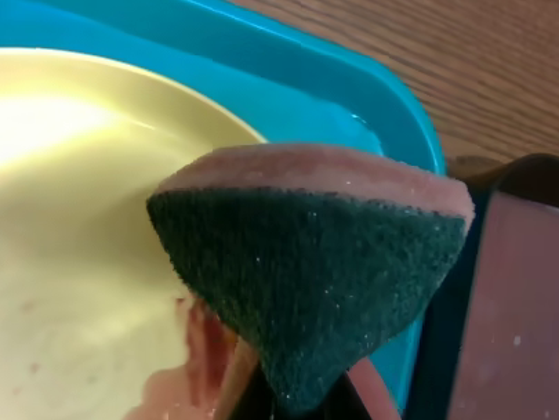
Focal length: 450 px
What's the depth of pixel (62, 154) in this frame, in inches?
5.6in.
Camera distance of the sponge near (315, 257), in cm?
6.8cm.
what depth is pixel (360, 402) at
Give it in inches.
2.8in.
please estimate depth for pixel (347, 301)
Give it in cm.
7.0cm.
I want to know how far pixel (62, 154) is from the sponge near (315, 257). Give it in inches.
4.2in.
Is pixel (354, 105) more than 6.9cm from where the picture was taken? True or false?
True.
